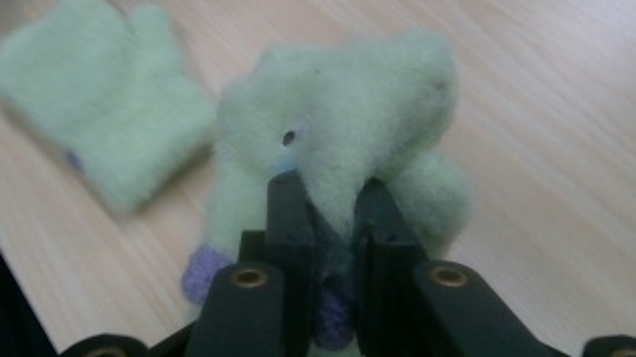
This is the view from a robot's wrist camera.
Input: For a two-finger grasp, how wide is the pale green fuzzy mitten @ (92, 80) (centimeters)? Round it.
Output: 7 centimetres
